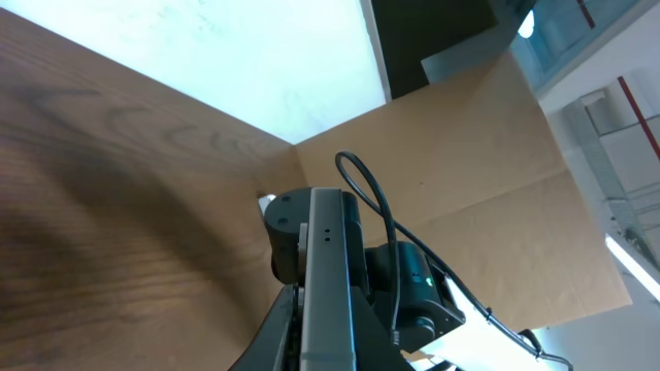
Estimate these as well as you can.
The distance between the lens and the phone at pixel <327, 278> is 8.2 centimetres.
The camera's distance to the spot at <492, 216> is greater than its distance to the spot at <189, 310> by 55.9 centimetres.
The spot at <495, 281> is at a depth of 97.3 centimetres.
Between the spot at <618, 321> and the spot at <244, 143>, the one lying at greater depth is the spot at <618, 321>.
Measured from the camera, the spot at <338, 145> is 117.7 centimetres away.
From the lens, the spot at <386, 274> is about 27.1 centimetres away.
